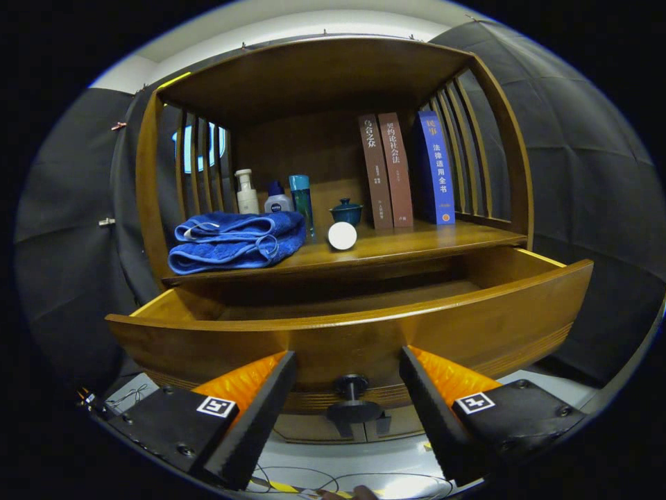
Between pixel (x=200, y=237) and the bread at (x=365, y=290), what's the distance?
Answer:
Can't see any bread
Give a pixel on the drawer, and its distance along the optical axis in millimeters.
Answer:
(x=347, y=326), 130 millimetres
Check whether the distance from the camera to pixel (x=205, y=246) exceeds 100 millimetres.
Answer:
Yes
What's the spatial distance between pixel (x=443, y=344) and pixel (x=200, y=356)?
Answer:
188 millimetres
